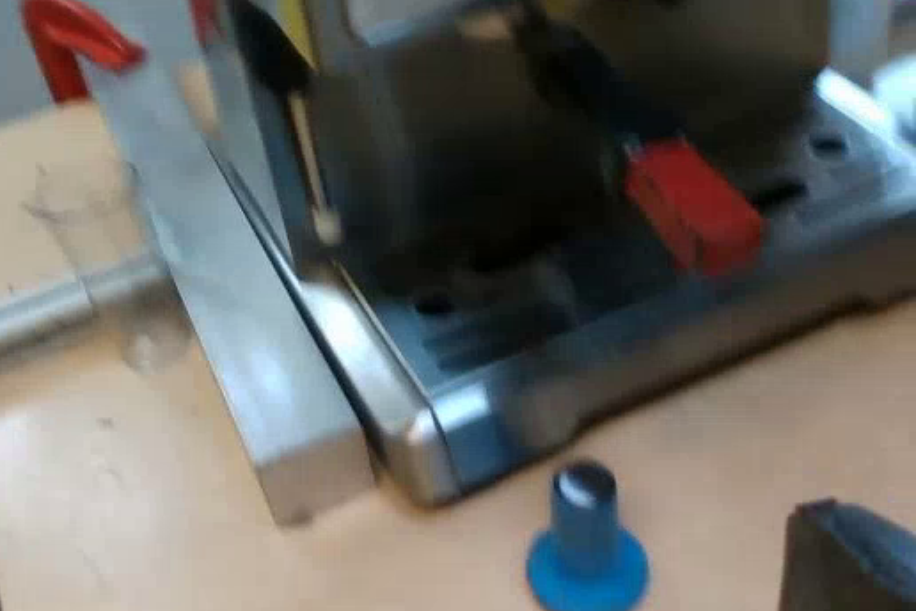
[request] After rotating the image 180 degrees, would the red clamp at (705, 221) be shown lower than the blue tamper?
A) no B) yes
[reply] B) yes
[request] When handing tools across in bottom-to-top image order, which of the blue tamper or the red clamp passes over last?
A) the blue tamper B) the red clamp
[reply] B) the red clamp
